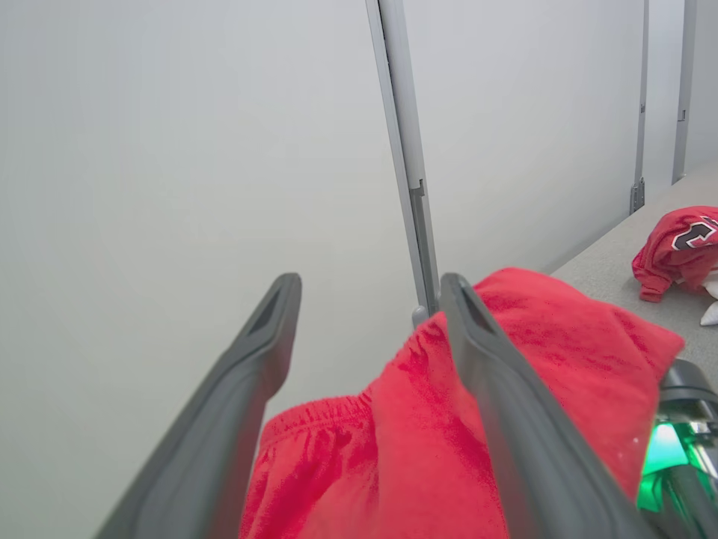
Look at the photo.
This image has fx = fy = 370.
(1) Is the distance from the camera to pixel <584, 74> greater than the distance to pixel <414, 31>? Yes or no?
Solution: yes
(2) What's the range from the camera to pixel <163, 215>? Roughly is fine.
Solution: around 0.48 meters
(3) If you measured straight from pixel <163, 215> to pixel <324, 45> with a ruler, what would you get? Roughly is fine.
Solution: around 0.34 meters
